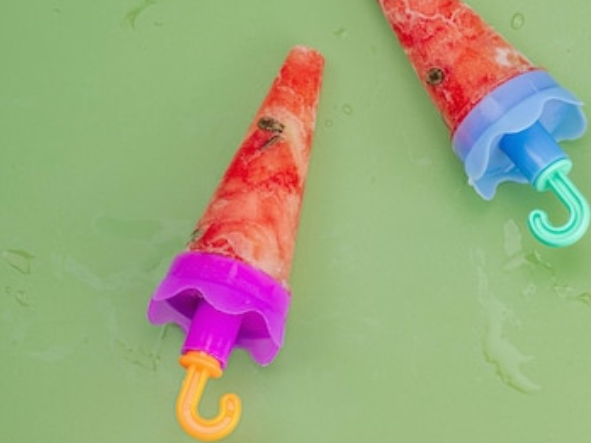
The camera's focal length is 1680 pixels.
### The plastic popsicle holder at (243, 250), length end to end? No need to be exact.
17 cm

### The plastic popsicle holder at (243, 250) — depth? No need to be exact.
72 cm

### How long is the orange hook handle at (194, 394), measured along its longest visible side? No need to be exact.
4 cm

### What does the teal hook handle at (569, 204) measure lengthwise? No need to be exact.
4 cm

